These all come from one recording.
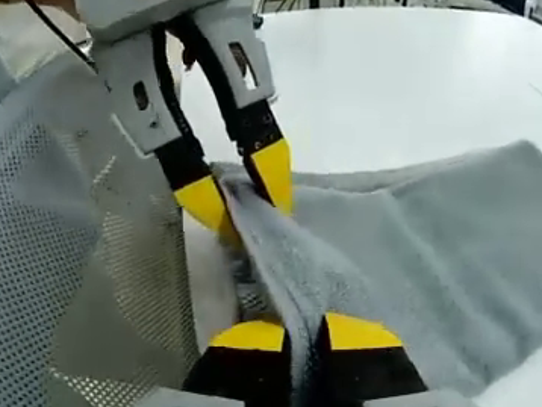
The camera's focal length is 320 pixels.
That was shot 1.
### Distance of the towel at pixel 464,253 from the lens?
8.2 inches

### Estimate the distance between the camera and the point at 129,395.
6.3 inches

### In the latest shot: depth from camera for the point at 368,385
2.7 inches

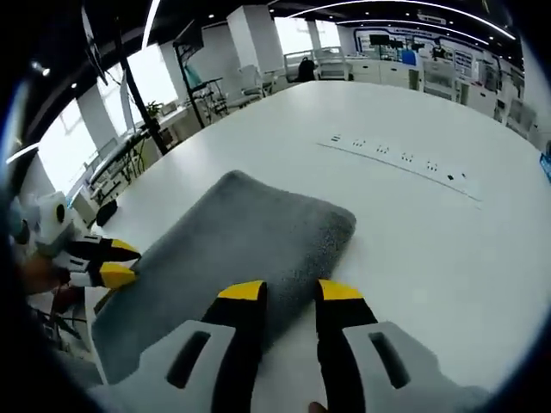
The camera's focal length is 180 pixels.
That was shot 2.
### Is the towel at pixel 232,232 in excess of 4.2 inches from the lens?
yes

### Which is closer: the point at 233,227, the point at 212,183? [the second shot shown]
the point at 233,227

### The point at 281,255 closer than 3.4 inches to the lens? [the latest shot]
no

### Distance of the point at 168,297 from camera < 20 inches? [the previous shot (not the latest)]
yes

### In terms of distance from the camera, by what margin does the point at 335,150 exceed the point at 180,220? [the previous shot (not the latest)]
1.7 inches

